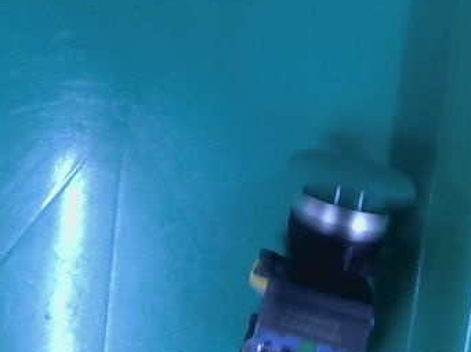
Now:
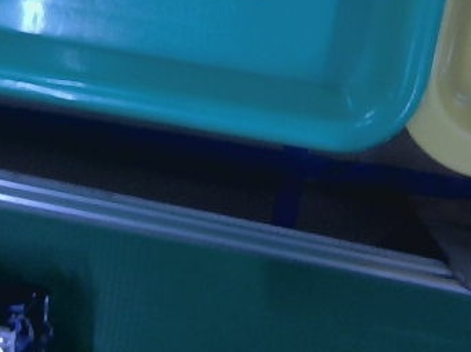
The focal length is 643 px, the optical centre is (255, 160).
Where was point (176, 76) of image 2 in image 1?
out of view
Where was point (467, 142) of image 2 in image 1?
out of view
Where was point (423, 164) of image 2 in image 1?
out of view
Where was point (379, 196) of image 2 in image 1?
out of view
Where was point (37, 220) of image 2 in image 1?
out of view
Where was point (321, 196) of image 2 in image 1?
out of view
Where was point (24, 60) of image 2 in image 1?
out of view
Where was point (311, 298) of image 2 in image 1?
out of view
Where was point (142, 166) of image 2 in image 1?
out of view
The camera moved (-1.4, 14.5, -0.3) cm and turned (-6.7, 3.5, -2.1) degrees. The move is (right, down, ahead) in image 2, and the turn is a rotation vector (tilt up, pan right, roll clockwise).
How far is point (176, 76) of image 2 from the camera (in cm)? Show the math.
Same point in image 1: out of view, so can't triangulate
Depth by eye ≈ 24.1 cm
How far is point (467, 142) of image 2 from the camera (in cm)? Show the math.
Same point in image 1: out of view, so can't triangulate
Depth by eye ≈ 22.9 cm
